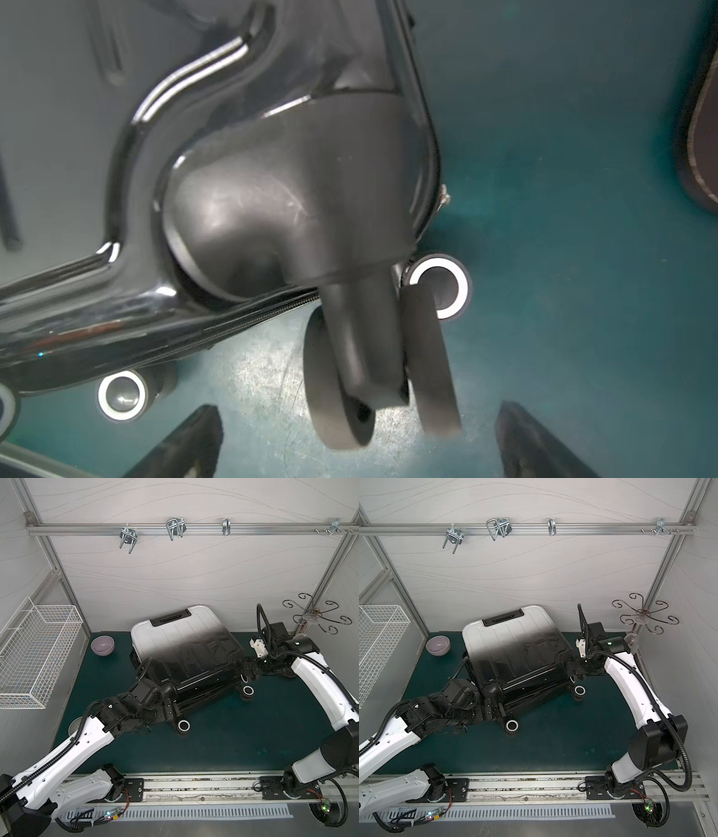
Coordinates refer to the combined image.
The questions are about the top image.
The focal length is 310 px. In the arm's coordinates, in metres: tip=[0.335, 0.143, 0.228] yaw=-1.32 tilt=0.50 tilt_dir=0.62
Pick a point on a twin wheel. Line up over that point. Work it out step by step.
Twin wheel: at (381, 375)
Going straight down, the gripper lands at: (352, 409)
Gap right in the image ~ 0.011 m
Gap up in the image ~ 0.015 m
Image right, in the arm's axes = (cos(yaw), sin(yaw)) = (cos(-1.32), sin(-1.32)) = (0.248, -0.969)
Image up, in the arm's axes = (-sin(yaw), cos(yaw)) = (0.969, 0.248)
Move = gap right * image right + gap up * image up = 0.011 * (0.248, -0.969) + 0.015 * (0.969, 0.248) = (0.017, -0.007) m
New position = tip + move = (0.335, 0.143) + (0.017, -0.007) = (0.352, 0.136) m
Length of the move = sqrt(0.017**2 + (-0.007)**2) = 0.018 m
Lined up before moving (within 0.02 m)? 0.018 < 0.02, so yes
